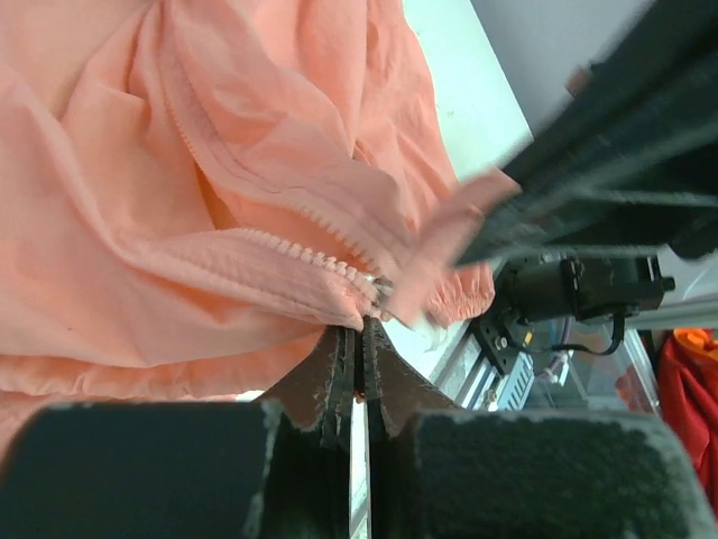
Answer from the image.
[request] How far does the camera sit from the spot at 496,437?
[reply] about 32 mm
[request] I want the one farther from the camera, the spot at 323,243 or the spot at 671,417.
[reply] the spot at 671,417
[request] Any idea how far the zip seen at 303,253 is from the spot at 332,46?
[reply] about 205 mm
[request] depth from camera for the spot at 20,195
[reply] about 182 mm
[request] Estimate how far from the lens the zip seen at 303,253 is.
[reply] about 133 mm
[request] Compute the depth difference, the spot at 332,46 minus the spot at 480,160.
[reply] about -232 mm
